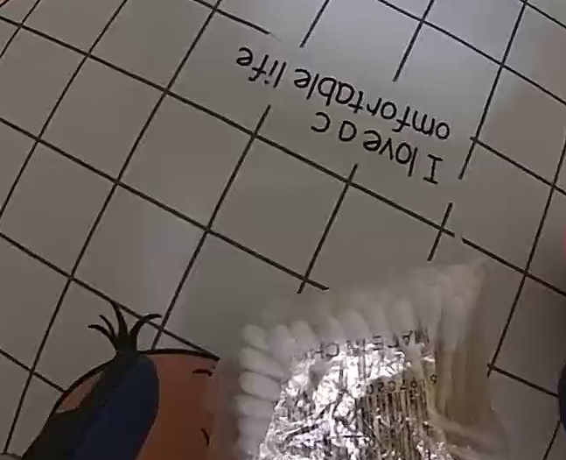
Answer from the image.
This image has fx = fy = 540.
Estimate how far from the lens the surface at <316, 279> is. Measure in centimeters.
14.4

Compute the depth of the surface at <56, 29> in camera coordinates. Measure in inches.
6.0

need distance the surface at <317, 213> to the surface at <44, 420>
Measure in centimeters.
9.8

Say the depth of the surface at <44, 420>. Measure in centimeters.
13.6

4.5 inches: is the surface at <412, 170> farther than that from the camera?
yes

